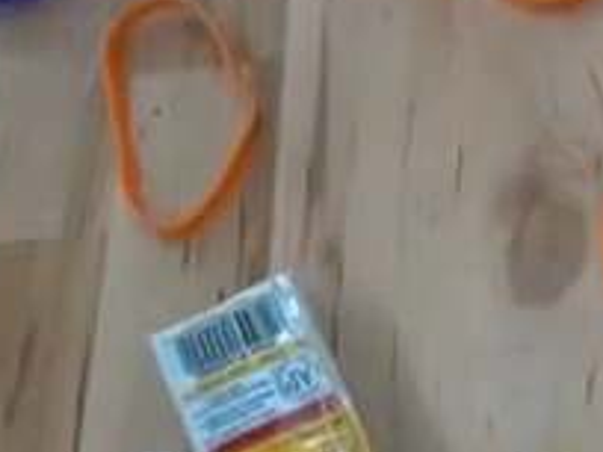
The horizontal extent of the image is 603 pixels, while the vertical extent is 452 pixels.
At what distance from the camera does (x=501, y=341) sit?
0.214 meters

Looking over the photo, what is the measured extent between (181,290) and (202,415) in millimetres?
41

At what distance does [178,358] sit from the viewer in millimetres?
214

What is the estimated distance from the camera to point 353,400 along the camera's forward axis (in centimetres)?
21.5

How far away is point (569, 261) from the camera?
0.719ft

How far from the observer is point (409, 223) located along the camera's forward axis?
0.763ft

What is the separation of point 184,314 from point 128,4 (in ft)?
0.334

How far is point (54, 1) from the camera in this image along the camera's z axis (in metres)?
0.293

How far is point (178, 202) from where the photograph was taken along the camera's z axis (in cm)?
25.0

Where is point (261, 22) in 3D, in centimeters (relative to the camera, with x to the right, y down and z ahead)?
(-1.1, -5.5, 27.1)

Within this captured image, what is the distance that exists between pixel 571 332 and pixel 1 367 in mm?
140

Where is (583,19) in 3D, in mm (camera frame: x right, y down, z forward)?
(69, -50, 247)

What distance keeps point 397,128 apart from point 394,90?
1.1cm

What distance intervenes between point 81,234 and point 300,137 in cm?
6.3

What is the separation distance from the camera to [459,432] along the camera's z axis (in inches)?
8.13

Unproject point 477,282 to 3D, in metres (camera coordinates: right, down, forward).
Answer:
(0.040, 0.013, 0.222)

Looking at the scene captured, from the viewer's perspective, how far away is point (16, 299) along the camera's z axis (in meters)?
0.249
